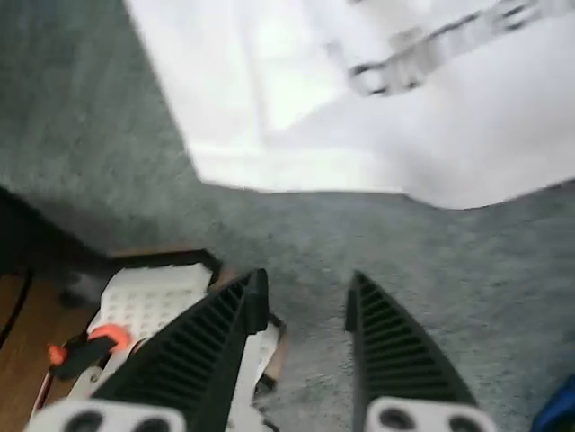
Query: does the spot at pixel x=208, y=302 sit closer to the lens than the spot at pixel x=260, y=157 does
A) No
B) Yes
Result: B
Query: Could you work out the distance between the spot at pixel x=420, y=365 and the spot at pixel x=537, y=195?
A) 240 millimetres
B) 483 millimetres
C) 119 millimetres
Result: C
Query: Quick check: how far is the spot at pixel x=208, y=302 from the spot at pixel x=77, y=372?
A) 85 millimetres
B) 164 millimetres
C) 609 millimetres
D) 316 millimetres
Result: B
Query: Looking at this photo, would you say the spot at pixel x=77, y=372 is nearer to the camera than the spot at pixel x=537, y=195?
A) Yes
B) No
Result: B
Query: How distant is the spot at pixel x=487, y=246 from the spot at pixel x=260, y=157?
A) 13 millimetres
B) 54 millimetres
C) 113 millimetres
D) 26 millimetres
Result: C
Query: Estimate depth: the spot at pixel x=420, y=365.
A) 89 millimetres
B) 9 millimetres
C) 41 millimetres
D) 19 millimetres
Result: A
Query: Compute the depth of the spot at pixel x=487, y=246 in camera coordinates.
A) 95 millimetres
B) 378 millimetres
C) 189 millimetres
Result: C
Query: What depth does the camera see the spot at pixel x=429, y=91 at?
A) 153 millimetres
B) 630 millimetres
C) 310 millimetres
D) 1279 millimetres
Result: A
